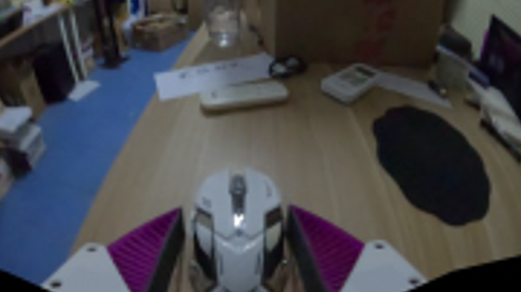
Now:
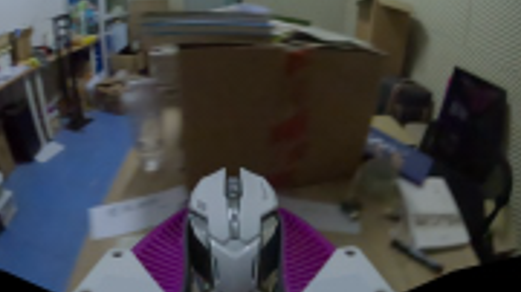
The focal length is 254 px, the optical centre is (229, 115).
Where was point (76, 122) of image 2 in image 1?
[112, 61]
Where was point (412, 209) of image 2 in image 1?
[486, 101]
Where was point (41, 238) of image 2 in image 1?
[72, 174]
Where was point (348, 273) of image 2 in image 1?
on the gripper
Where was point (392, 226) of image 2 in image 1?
[475, 111]
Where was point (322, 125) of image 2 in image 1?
out of view
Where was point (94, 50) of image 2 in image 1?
out of view
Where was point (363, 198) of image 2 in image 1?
[443, 84]
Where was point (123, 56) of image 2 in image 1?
out of view
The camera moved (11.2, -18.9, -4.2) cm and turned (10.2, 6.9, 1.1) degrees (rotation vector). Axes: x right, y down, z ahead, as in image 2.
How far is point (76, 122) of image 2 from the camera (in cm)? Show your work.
Match in image 1: (112, 61)
Lens distortion: too large to triangulate
Estimated depth ≈ 223.2 cm
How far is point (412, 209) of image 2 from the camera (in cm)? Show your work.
Match in image 1: (486, 101)
Lens distortion: too large to triangulate
Estimated depth ≈ 42.2 cm
